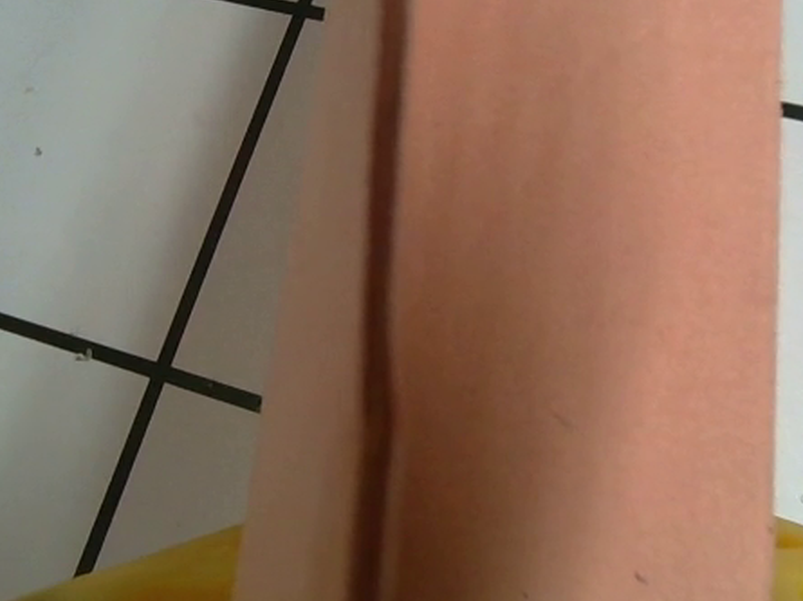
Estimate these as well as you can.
Operator: Please give the horizontal and the vertical move that line up the jaws with the paper box located at (563, 257).
Robot: 4 mm to the right, then 47 mm up
